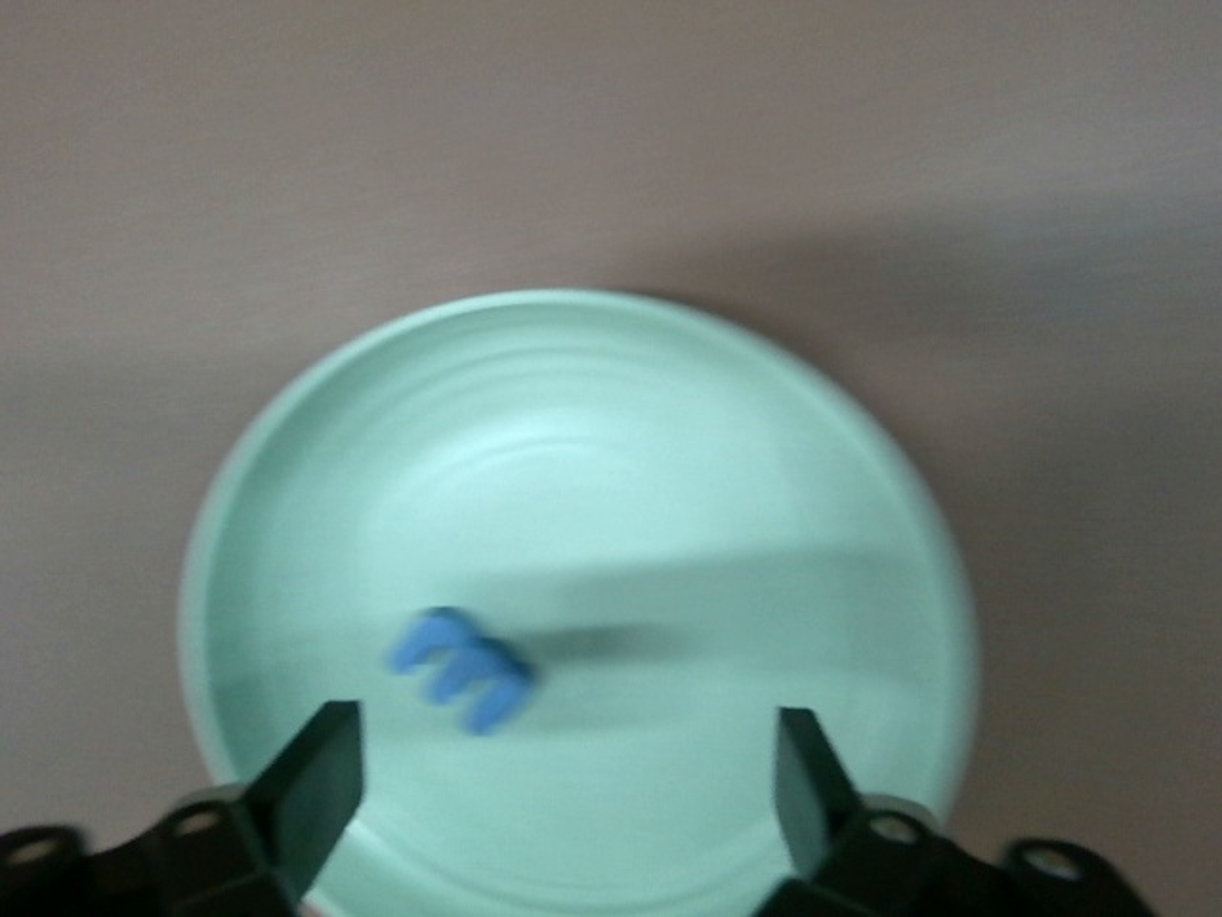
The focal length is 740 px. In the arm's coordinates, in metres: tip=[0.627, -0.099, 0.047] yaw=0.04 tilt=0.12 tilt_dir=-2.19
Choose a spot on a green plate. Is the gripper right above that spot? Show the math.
Green plate: pixel (632, 497)
Where the gripper would land: (591, 659)
Error right in the picture ~ 0.013 m
Error up in the picture ~ 0.048 m
Picture right, in the arm's axes = (cos(yaw), sin(yaw)) = (cos(0.04), sin(0.04)) = (0.999, 0.040)
Picture up, in the arm's axes = (-sin(yaw), cos(yaw)) = (-0.040, 0.999)
Move = error right * picture right + error up * picture up = 0.013 * (0.999, 0.040) + 0.048 * (-0.040, 0.999) = (0.011, 0.048) m
Goal = tip + move = (0.627, -0.099) + (0.011, 0.048) = (0.638, -0.051) m
Distance to move = sqrt(0.011**2 + 0.048**2) = 0.049 m
Lined up (within 0.02 m)? 0.049 >= 0.02, so no
